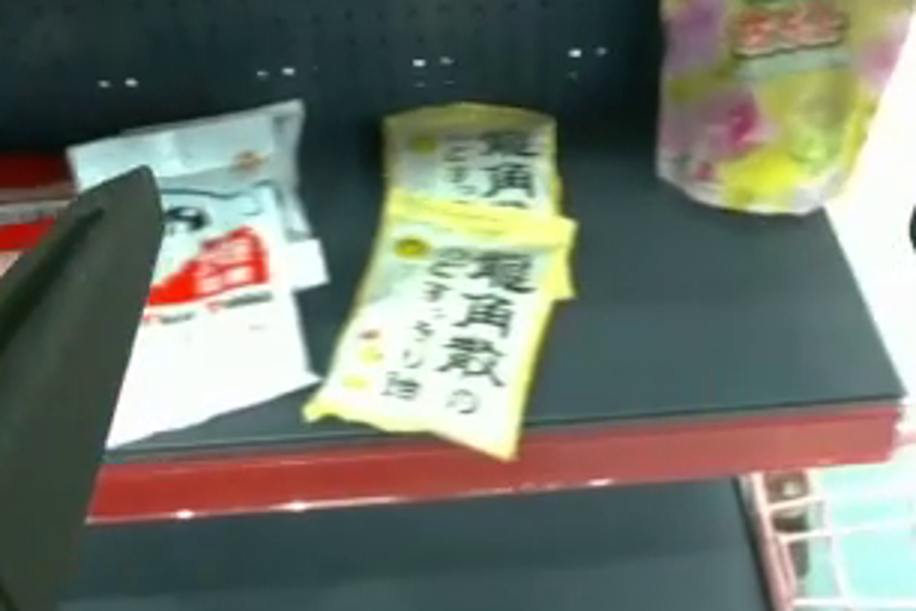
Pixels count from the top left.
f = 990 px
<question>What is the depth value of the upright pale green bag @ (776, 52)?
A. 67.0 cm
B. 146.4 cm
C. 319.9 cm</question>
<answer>A</answer>
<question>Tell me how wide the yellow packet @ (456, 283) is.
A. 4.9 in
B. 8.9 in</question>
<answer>A</answer>
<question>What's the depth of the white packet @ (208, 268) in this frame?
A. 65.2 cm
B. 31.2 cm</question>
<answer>A</answer>
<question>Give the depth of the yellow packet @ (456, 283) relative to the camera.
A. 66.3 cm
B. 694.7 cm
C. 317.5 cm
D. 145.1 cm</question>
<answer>A</answer>
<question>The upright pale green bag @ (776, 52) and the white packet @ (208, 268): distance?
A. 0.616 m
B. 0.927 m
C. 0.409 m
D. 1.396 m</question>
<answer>C</answer>
